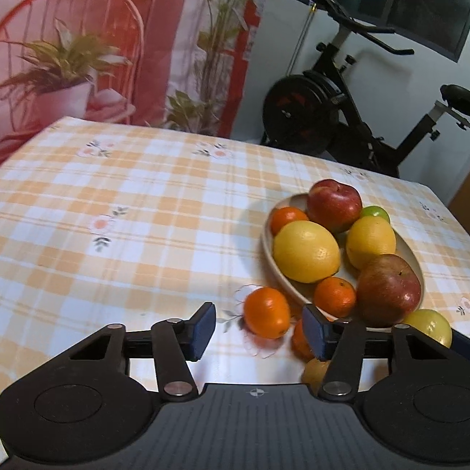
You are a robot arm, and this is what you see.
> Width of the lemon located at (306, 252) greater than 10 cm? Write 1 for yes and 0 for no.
0
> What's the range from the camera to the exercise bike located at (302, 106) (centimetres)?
It's roughly 124.4 cm from the lens.
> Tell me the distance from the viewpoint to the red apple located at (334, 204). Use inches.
I'd say 10.9 in.
